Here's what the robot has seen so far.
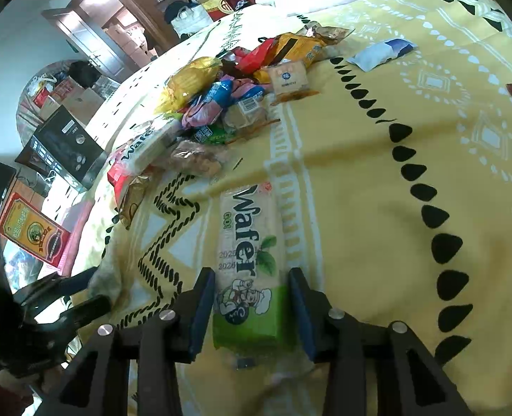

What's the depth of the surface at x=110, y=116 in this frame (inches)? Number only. 25.6
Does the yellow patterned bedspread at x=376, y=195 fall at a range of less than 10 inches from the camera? Yes
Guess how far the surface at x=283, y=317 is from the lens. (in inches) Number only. 3.7
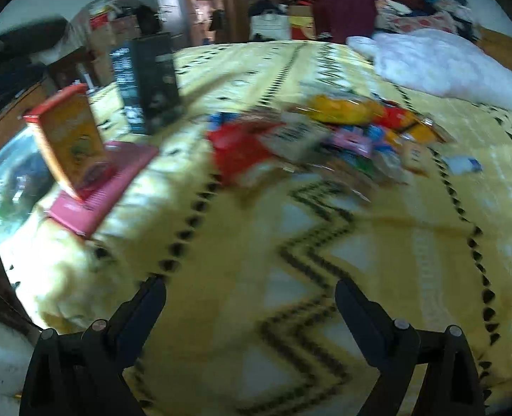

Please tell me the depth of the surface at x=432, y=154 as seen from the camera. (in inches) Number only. 10.4
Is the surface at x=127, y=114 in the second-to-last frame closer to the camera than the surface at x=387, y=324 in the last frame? No
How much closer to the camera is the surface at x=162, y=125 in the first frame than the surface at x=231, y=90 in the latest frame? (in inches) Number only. 8.2
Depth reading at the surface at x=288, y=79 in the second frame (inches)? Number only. 18.8
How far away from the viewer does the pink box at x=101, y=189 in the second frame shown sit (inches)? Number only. 9.6
